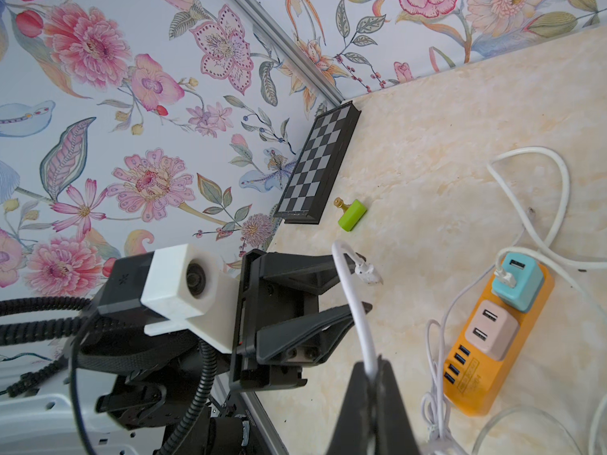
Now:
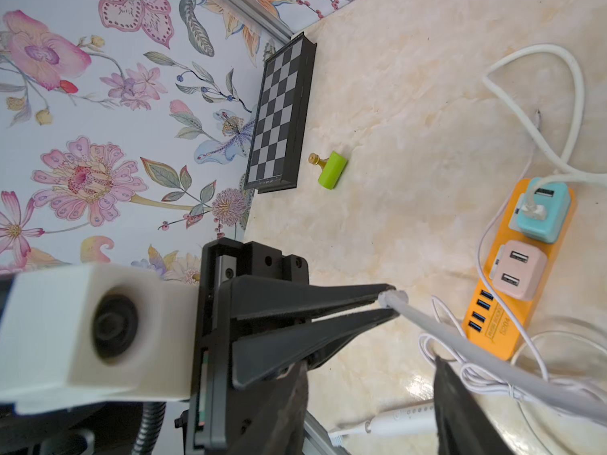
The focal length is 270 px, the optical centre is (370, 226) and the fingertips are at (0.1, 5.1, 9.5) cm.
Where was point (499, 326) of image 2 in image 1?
[470, 381]
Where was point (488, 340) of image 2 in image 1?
[458, 393]
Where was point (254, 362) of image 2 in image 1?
[270, 343]
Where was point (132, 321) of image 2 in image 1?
[203, 281]
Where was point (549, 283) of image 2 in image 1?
[522, 351]
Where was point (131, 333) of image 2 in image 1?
[202, 286]
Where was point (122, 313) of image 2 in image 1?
[198, 274]
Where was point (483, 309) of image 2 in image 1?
[459, 363]
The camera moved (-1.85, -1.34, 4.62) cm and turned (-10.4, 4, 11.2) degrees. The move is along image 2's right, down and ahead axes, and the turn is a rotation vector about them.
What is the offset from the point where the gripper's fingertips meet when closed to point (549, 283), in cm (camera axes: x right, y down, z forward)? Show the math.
Same point in image 1: (522, 351)
Lens distortion: small
Corrected for the turn = (522, 351) rotated by (10.4, -4, -11.2) degrees = (506, 266)
Parallax in x = 506 − 549 = -43 px
Pixels from centre = 506 − 370 = 136 px
Depth = (focal length × move right − pixels from centre × move ahead) ÷ parallax = (270 × (-1.85) − 136 × 4.62) ÷ (-43) = (-499.5 − 628.32) ÷ (-43) = -1127.82 ÷ (-43) = 26.2 cm
Right of the camera ≈ 17.4 cm
Down from the camera ≈ 5.2 cm
From the fingertips = (right, down, depth) − fingertips = (17.4, 5.2, 26.2) − (0.1, 5.1, 9.5) = (17.3, 0.1, 16.7) cm
Between the fingers? no
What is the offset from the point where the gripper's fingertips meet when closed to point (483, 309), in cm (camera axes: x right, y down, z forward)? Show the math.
Same point in image 1: (459, 363)
Lens distortion: small, but non-square pixels can throw off triangulation
Depth by eye ≈ 26.1 cm
Right of the camera ≈ 11.0 cm
Down from the camera ≈ 7.5 cm
From the fingertips = (right, down, depth) − fingertips = (11.0, 7.5, 26.1) − (0.1, 5.1, 9.5) = (10.9, 2.4, 16.6) cm
Between the fingers? no
